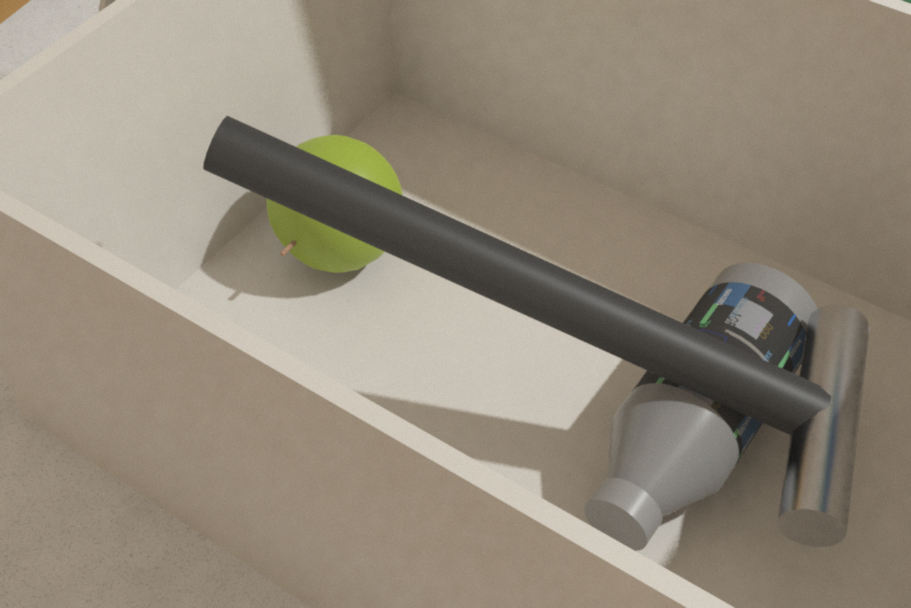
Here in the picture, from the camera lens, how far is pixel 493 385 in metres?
0.598

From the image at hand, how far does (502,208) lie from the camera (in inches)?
26.68

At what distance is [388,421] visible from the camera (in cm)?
38.0

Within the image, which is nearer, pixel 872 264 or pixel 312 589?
pixel 312 589

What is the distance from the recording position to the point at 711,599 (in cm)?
33.9

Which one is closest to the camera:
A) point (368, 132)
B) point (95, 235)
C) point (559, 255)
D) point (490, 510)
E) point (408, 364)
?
point (490, 510)

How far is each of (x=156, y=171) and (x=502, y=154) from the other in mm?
209

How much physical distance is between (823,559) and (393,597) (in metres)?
0.197

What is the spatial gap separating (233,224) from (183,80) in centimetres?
10.5

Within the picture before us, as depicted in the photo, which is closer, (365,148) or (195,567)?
(195,567)

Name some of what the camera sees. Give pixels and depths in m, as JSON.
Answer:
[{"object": "hammer", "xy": [597, 318], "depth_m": 0.507}]

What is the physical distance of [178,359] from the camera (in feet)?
1.427

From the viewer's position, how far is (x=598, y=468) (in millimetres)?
566

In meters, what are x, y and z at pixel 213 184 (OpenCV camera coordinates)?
(-0.124, -0.061, 0.630)

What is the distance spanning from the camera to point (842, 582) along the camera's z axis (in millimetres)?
526

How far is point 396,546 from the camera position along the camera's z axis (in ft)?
1.407

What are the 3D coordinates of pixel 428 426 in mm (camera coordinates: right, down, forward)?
(-13, 58, 582)

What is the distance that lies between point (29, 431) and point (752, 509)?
1.114ft
